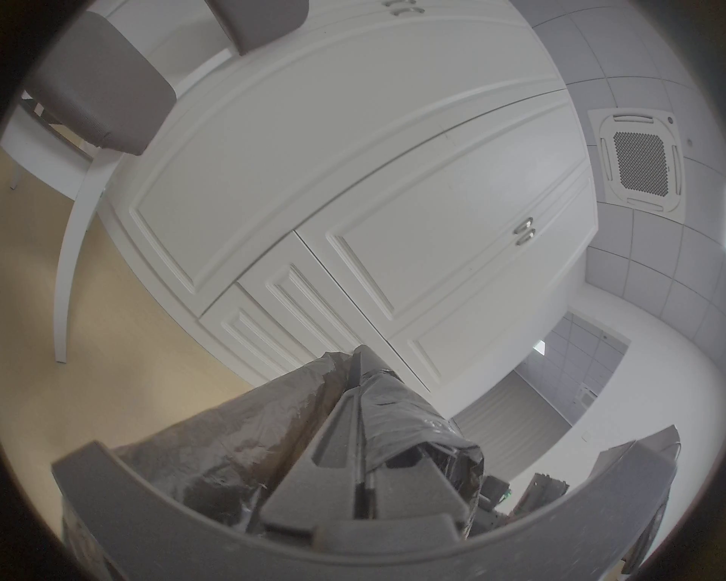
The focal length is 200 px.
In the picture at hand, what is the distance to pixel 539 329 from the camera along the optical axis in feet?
5.766

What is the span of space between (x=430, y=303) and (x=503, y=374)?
2242 mm

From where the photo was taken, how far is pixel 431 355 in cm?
64.7

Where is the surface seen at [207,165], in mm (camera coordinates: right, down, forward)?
(-338, -277, 311)

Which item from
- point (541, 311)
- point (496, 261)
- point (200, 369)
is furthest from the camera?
point (541, 311)

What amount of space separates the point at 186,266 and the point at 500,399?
23.478 feet

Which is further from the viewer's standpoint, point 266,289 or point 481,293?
point 481,293

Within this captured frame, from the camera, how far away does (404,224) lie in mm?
455

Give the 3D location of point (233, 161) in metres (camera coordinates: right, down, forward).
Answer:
(-0.276, -0.278, 0.324)

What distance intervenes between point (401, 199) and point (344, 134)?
19.4 cm

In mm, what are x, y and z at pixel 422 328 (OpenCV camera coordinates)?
(185, 113, 588)

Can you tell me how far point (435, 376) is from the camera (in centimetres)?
69.9

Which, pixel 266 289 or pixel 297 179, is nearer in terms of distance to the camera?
pixel 297 179

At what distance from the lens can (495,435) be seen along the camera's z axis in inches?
159.25

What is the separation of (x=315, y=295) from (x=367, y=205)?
245mm

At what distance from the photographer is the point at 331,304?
1.589 ft

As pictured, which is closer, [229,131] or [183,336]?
[229,131]

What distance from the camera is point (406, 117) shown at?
35.4 cm

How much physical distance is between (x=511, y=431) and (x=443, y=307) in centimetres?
637.4

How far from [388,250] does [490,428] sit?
21.734ft

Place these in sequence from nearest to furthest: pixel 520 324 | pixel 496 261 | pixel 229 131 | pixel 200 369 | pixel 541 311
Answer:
pixel 229 131, pixel 200 369, pixel 496 261, pixel 520 324, pixel 541 311

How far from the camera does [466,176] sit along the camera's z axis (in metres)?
0.434

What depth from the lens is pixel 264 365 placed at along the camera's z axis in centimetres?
52.5
